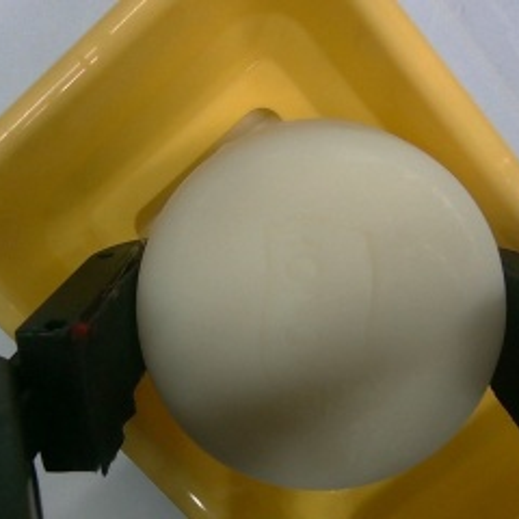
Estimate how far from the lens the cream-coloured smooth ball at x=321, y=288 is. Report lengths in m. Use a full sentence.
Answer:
From the viewpoint of this photo, the cream-coloured smooth ball at x=321, y=288 is 0.069 metres away.
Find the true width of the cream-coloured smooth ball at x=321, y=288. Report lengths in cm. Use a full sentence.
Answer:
A grasp on the cream-coloured smooth ball at x=321, y=288 requires a jaw opening of about 5.8 centimetres.
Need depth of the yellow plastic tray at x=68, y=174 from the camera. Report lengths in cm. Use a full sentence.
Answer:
The range from the camera to the yellow plastic tray at x=68, y=174 is 10.1 centimetres.
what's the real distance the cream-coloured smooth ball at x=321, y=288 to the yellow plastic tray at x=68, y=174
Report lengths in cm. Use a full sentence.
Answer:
A straight line from the cream-coloured smooth ball at x=321, y=288 to the yellow plastic tray at x=68, y=174 would be 6.4 centimetres long.
